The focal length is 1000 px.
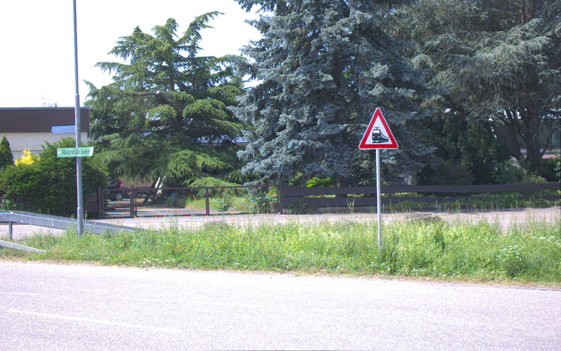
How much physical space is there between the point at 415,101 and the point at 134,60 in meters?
28.1

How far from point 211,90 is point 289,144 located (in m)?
23.7

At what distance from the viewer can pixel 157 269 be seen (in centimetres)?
1828

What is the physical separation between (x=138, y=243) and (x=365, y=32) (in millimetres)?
18265

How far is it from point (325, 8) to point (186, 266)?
785 inches

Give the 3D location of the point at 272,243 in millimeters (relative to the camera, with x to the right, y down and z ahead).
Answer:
(-111, 1307, 18395)

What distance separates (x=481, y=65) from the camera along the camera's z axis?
3788 centimetres

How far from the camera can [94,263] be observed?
758 inches

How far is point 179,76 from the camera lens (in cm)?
5723

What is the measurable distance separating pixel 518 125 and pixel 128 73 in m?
24.4

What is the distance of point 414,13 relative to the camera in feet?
145

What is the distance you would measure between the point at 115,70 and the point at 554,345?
170 ft

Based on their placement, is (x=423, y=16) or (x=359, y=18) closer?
(x=359, y=18)

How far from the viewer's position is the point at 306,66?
36470mm

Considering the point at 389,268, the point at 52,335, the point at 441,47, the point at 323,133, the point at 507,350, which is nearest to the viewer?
the point at 507,350

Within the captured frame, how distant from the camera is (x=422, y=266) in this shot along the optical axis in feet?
54.4

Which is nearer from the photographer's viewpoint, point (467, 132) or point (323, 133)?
point (323, 133)

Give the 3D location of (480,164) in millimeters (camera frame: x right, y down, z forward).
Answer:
(8172, -304, 40554)

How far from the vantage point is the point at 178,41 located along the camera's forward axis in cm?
5891

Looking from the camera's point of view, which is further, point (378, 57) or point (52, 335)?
point (378, 57)

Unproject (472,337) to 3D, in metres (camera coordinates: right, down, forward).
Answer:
(1.91, 1.61, 9.82)

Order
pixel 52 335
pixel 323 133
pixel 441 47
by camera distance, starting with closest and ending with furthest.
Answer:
pixel 52 335 → pixel 323 133 → pixel 441 47

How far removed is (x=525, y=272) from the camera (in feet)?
51.2
